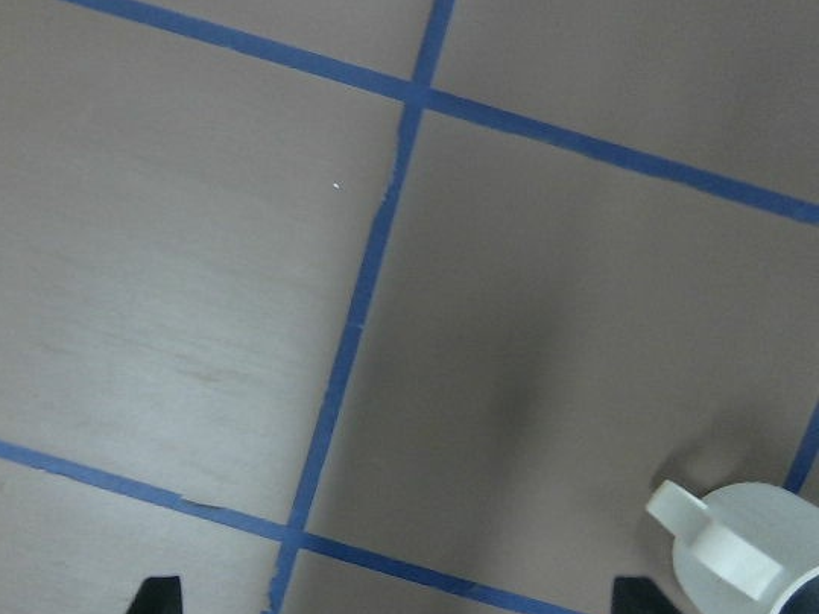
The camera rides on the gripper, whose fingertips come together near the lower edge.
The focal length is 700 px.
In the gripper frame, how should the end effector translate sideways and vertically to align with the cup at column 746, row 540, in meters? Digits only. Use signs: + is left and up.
[-0.168, -0.047]
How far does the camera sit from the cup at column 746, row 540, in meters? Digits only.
0.312
